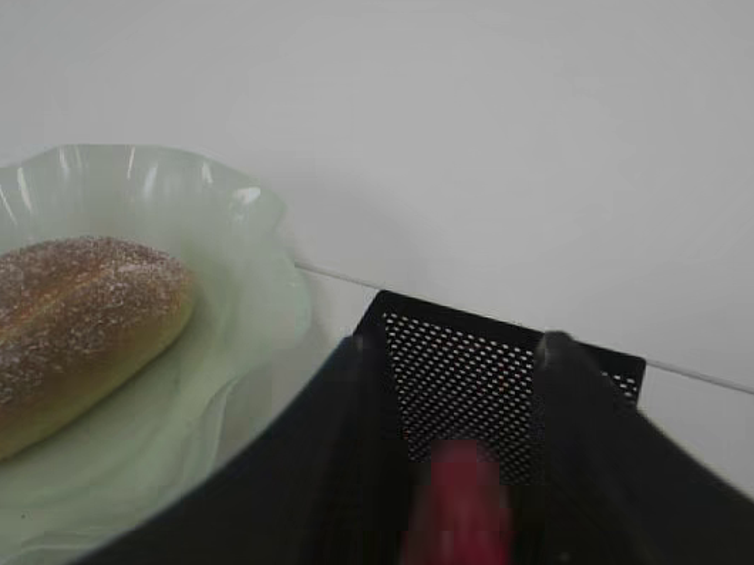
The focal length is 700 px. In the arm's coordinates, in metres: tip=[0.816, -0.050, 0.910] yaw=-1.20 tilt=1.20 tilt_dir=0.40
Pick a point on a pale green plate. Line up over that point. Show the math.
Pale green plate: at (241, 306)
Going straight down, the gripper lands: below the picture
Offset right in the picture ≈ -0.099 m
Offset up in the picture ≈ 0.122 m
Picture right, in the arm's axes = (cos(yaw), sin(yaw)) = (cos(-1.20), sin(-1.20)) = (0.362, -0.932)
Picture up, in the arm's axes = (-sin(yaw), cos(yaw)) = (0.932, 0.362)
Move = offset right × picture right + offset up × picture up = -0.099 × (0.362, -0.932) + 0.122 × (0.932, 0.362) = (0.078, 0.136) m
New position = tip + move = (0.816, -0.050) + (0.078, 0.136) = (0.894, 0.086) m
Length of the move = √(0.078² + 0.136²) = 0.157 m
Lined up before the move (within 0.02 m)? 0.157 ≥ 0.02, so no
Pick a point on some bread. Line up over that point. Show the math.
Bread: at (78, 319)
Going straight down, the gripper lands: below the picture
Offset right in the picture ≈ -0.145 m
Offset up in the picture ≈ 0.092 m
Picture right, in the arm's axes = (cos(yaw), sin(yaw)) = (cos(-1.20), sin(-1.20)) = (0.362, -0.932)
Picture up, in the arm's axes = (-sin(yaw), cos(yaw)) = (0.932, 0.362)
Move = offset right × picture right + offset up × picture up = -0.145 × (0.362, -0.932) + 0.092 × (0.932, 0.362) = (0.033, 0.168) m
New position = tip + move = (0.816, -0.050) + (0.033, 0.168) = (0.849, 0.118) m
Length of the move = √(0.033² + 0.168²) = 0.171 m
Lined up before the move (within 0.02 m)? 0.171 ≥ 0.02, so no
